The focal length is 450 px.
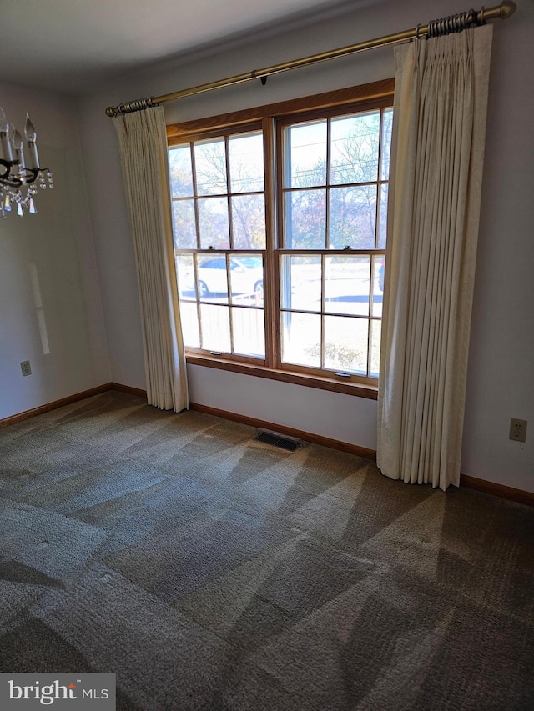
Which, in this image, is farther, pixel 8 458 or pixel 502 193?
pixel 8 458

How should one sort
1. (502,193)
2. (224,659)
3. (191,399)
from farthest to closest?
1. (191,399)
2. (502,193)
3. (224,659)

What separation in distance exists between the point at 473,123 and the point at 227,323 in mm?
1988

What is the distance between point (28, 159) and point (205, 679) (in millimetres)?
3574

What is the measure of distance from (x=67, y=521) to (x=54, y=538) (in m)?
0.14

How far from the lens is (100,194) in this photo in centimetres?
373

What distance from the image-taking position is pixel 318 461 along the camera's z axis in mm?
2846

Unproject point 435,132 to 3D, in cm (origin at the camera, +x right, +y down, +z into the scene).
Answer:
(80, -106, 215)

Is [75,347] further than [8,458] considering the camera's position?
Yes

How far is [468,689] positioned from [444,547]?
68 cm

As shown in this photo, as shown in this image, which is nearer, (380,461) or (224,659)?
(224,659)

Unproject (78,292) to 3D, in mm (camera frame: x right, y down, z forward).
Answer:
(-1626, -538, 3887)

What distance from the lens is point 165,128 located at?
3090 millimetres

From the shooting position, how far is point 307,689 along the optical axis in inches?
57.2

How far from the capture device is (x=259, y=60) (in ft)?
8.75

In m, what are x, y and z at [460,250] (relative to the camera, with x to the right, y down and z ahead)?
(0.93, -0.51, 2.18)

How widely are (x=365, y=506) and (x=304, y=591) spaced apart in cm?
67

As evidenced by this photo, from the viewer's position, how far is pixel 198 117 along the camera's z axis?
3.01m

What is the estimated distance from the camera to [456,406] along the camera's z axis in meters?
2.39

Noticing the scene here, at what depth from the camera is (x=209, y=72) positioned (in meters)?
2.87

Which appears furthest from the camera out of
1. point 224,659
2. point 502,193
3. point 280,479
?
point 280,479

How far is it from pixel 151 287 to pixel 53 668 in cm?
251

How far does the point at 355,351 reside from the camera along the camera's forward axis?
283cm
